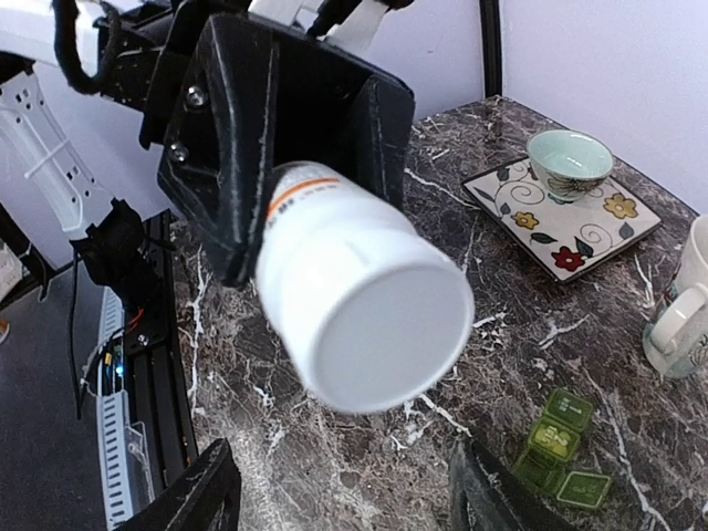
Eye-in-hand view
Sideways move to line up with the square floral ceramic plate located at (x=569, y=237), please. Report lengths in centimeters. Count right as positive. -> +26.6
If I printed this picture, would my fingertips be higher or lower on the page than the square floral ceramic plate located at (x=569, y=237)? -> lower
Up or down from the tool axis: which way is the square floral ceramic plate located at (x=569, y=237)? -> down
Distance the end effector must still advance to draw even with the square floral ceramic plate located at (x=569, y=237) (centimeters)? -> 31.1
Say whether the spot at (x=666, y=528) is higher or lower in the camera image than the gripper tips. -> lower
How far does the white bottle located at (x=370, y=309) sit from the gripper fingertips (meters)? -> 0.063
